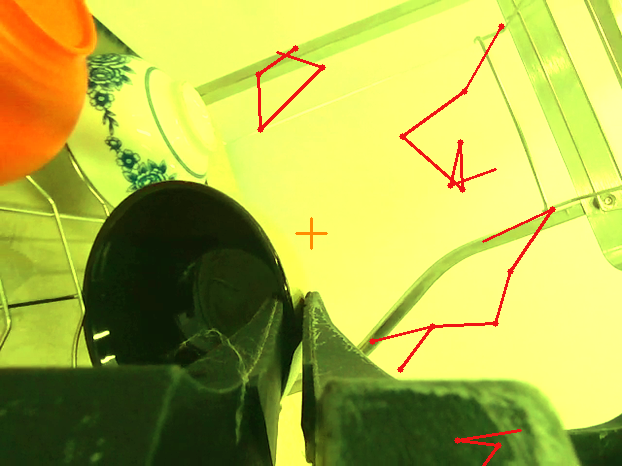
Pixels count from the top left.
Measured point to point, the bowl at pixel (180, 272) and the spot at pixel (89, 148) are 0.09 metres apart.
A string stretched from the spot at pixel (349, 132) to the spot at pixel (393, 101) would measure 0.10 metres.
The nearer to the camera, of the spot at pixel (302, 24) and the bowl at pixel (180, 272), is the bowl at pixel (180, 272).
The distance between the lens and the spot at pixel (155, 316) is 0.18 metres.
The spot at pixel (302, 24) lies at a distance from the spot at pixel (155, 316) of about 0.48 metres.
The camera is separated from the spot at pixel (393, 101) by 0.74 metres.
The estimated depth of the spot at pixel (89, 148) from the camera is 0.20 metres.
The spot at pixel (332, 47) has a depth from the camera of 0.31 metres.
